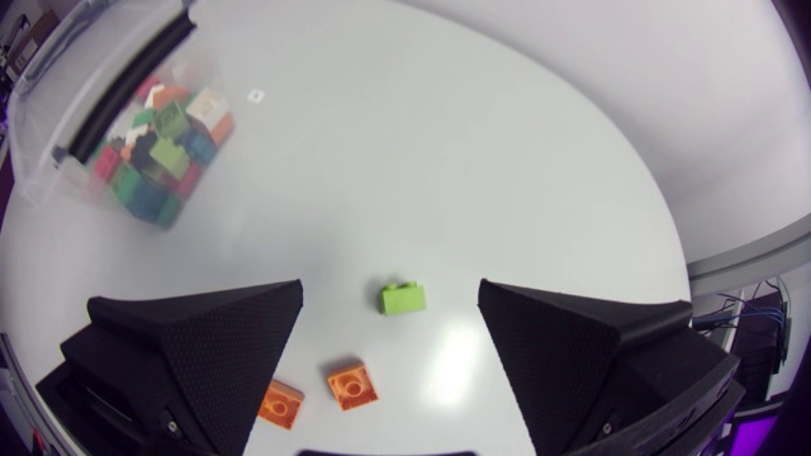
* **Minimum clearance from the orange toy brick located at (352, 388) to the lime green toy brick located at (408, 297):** 2in
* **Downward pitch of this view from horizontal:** 72°
